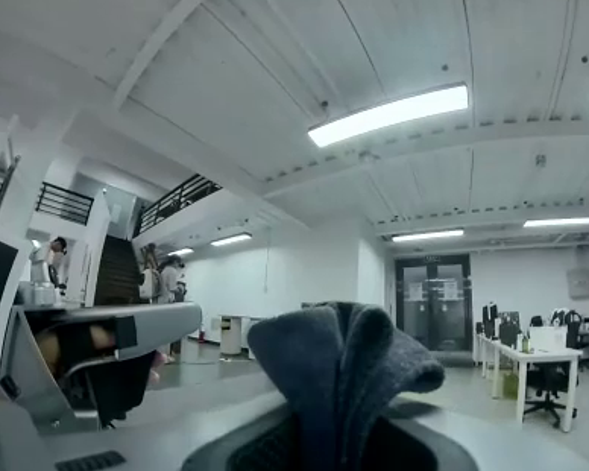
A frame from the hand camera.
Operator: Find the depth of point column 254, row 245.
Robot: Point column 254, row 245 sits about 16.5ft away.
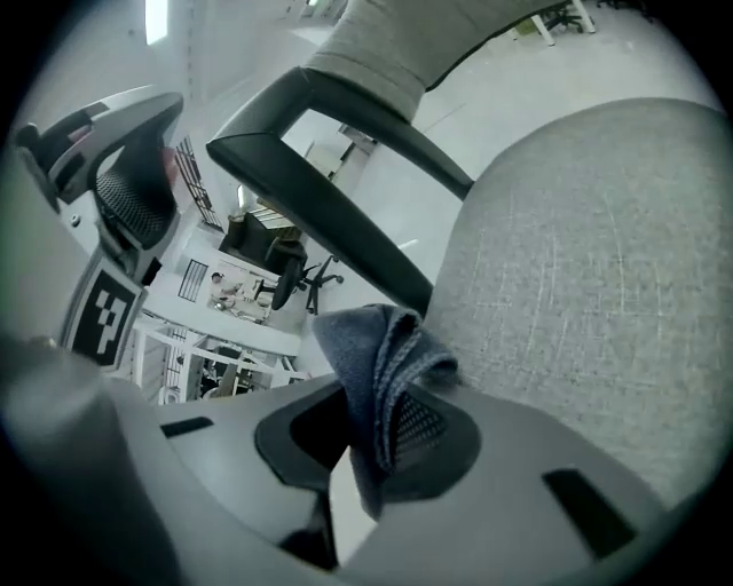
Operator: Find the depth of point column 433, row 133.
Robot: Point column 433, row 133 sits about 4.0ft away.
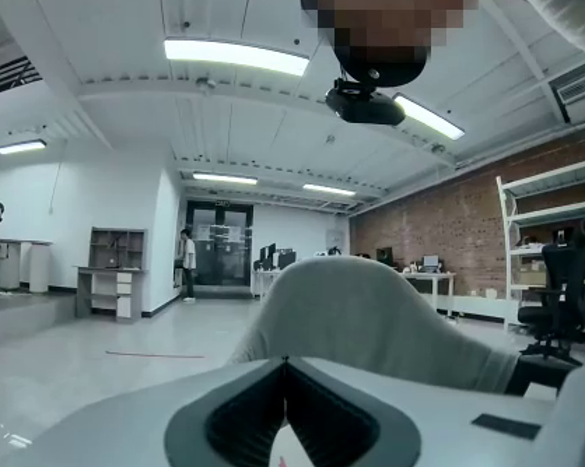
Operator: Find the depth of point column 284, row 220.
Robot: Point column 284, row 220 sits about 16.3ft away.
